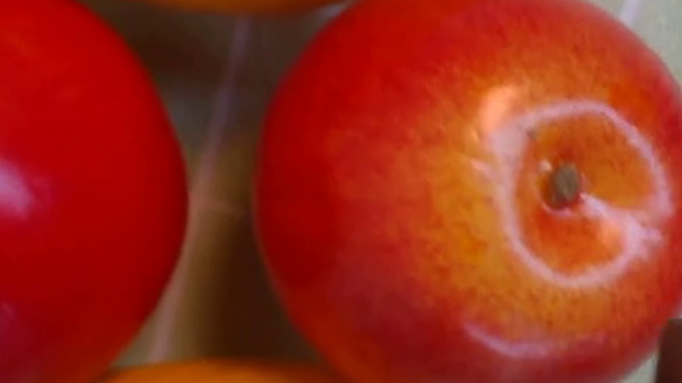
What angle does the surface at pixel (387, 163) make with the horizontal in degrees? 23
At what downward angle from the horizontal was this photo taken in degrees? 79
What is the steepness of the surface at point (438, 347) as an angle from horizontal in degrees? 21
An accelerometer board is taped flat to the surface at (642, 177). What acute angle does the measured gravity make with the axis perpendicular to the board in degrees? 18
